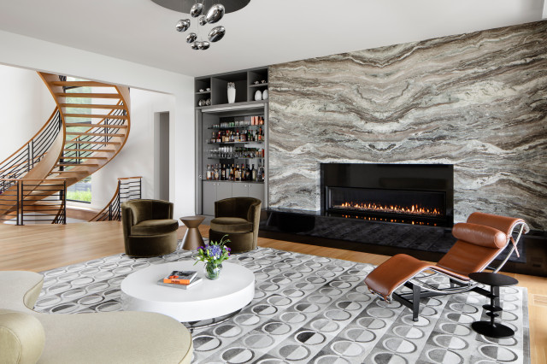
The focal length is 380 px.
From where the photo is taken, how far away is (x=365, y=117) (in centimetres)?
591

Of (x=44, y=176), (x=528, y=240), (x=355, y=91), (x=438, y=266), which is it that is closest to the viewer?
(x=438, y=266)

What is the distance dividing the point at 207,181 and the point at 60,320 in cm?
583

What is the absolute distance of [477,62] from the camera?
5.08m

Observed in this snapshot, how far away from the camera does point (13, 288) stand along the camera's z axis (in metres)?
2.48

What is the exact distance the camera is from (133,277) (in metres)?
3.34

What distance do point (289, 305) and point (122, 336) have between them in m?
1.82

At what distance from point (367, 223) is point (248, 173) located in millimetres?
2831

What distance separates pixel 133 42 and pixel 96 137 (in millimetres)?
5375

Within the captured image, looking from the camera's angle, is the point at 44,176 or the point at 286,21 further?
the point at 44,176

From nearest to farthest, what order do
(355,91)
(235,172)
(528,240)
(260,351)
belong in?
(260,351) < (528,240) < (355,91) < (235,172)

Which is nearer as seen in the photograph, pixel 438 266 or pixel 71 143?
pixel 438 266

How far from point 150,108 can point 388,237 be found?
6.18 meters

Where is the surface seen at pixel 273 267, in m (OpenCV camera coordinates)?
(0.01, 1.04, 4.61)

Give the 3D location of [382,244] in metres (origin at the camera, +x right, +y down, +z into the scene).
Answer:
(1.55, 0.89, 5.44)

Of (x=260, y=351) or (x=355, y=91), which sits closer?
(x=260, y=351)

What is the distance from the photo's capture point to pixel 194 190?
310 inches

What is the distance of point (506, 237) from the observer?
10.6 ft

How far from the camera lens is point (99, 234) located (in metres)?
6.60

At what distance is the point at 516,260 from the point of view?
4.49 metres

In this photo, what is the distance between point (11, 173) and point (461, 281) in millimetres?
10512

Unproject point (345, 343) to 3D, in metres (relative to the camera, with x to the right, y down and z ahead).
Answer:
(0.51, 1.14, 2.69)

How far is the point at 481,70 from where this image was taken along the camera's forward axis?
505cm
